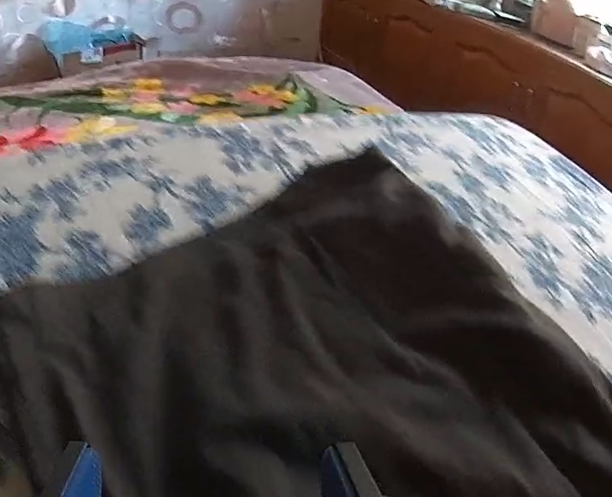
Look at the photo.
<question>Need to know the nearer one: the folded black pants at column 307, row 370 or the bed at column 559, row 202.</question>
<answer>folded black pants</answer>
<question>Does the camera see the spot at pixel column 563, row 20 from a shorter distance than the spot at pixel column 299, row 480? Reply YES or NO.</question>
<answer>NO.</answer>
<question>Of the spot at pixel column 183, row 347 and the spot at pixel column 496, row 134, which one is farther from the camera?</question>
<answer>spot at pixel column 496, row 134</answer>
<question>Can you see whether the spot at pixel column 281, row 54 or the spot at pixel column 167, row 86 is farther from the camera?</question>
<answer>spot at pixel column 281, row 54</answer>
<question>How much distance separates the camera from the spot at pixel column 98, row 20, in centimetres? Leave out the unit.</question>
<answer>175.4</answer>
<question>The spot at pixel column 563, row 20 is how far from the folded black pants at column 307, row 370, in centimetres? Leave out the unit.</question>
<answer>181.4</answer>
